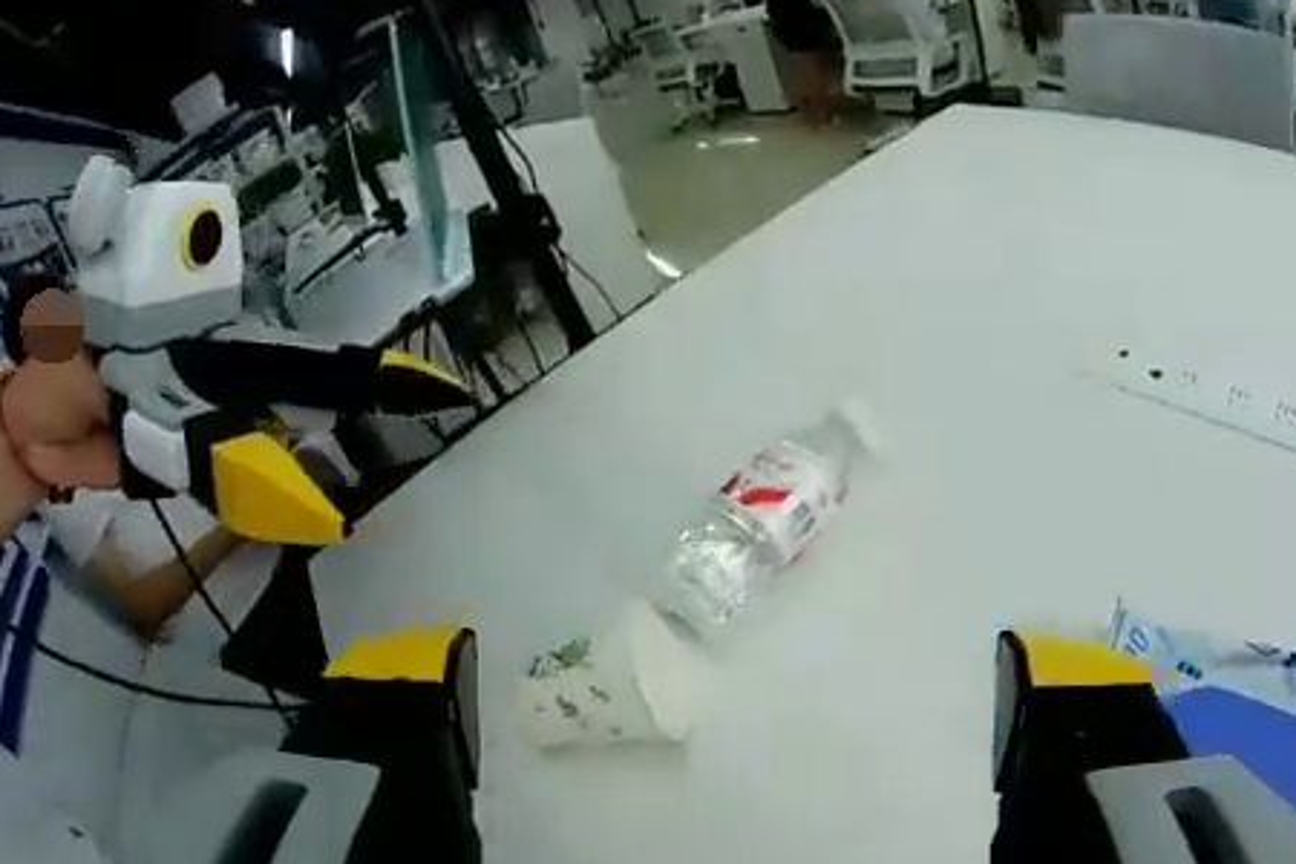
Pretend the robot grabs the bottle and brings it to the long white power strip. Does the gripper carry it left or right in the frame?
Right
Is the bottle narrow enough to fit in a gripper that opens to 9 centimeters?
Yep
